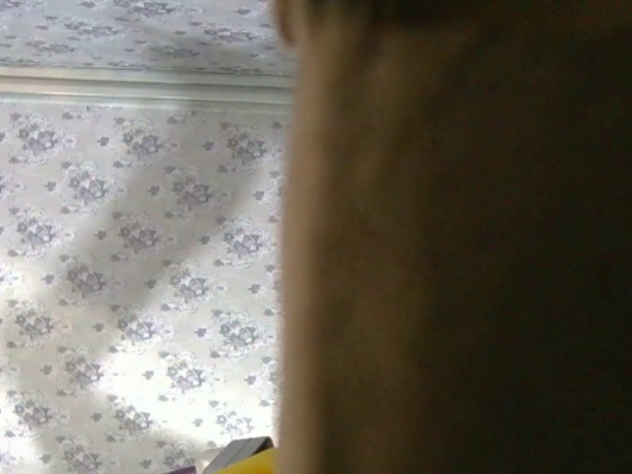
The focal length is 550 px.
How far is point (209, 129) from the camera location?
678 millimetres

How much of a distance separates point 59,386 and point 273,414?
10.82 inches

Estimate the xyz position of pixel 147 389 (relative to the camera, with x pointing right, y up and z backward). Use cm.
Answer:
(-21.4, -19.4, -67.9)

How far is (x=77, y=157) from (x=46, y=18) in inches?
8.39

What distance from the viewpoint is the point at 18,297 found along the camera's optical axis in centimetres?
67.1

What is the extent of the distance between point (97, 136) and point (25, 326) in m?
0.256

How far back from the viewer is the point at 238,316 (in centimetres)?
68.3

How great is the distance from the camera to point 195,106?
2.218 ft

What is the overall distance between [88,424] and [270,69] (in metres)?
0.492

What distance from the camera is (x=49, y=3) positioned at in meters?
0.455

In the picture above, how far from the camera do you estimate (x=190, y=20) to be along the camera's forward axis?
48.5 centimetres

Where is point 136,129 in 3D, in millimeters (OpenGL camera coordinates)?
(-222, 133, -674)

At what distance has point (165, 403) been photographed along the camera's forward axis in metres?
0.680

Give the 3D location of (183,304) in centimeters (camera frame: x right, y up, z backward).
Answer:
(-16.6, -8.5, -68.0)

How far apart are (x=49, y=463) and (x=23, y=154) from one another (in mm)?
394

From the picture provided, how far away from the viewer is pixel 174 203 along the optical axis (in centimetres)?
67.8

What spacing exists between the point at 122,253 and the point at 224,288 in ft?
0.443

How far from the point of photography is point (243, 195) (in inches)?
26.81
